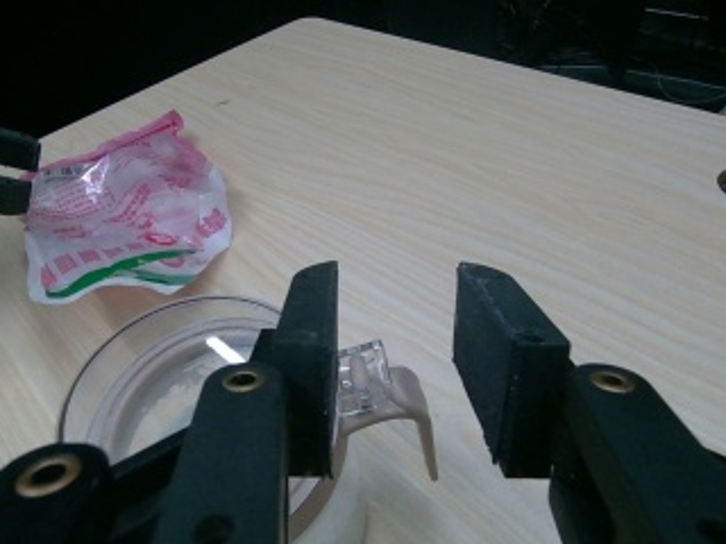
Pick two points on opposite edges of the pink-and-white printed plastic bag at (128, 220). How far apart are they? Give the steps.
Physical size: about 13.8 cm
Edge pixels: (31, 263), (222, 179)
Apparent size = sqrt((222 - 31)^2 + (263 - 179)^2) = 209 px
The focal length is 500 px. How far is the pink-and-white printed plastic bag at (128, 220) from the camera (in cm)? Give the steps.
Depth = focal length * physical size / apparent size = 500 * 13.8 / 209 = 33.0 cm
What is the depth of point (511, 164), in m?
0.380
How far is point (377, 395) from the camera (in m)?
0.150
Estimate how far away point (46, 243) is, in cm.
30.0
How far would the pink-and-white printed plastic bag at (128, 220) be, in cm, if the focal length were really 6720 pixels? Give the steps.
Depth = focal length * physical size / apparent size = 6720 * 13.8 / 209 = 443.7 cm
